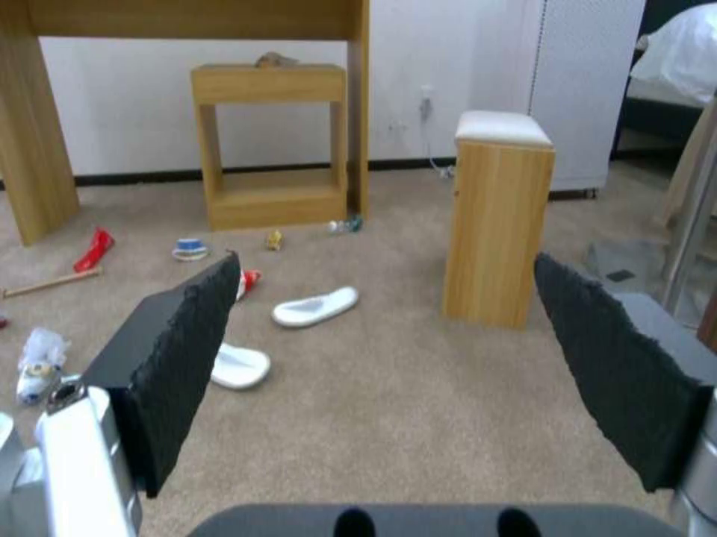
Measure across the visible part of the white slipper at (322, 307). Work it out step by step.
Actual size: about 25.0 cm
Endpoints: (274, 320), (357, 298)
Size in pixels = sqrt((357 - 274)^2 + (320 - 298)^2) = 86 px
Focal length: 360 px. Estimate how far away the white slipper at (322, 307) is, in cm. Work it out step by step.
Depth = focal length * actual size / size in pixels = 360 * 25.0 / 86 = 104.7 cm
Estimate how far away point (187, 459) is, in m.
0.70
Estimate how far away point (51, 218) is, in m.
1.50
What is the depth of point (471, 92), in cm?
217.0
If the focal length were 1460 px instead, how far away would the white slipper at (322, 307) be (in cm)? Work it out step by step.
Depth = focal length * actual size / size in pixels = 1460 * 25.0 / 86 = 424.4 cm
